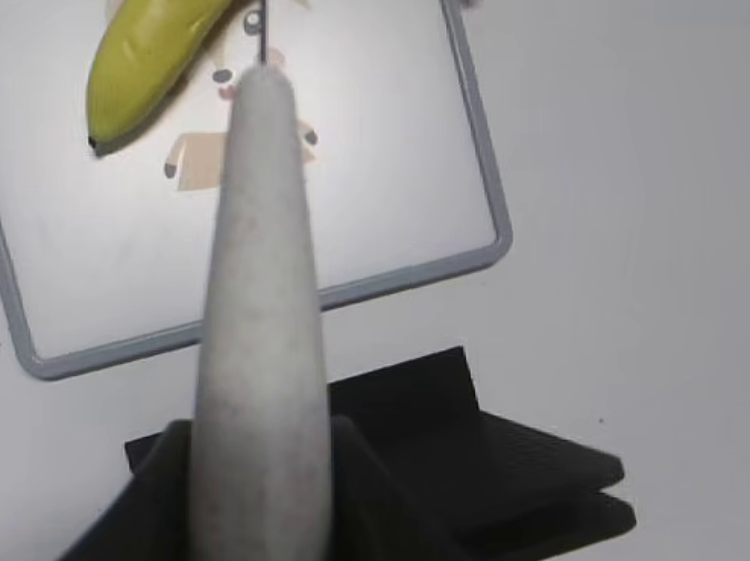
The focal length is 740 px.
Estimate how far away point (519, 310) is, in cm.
33.7
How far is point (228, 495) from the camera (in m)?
0.091
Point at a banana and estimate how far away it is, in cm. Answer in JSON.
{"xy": [155, 34], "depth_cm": 28.5}
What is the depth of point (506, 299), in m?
0.336
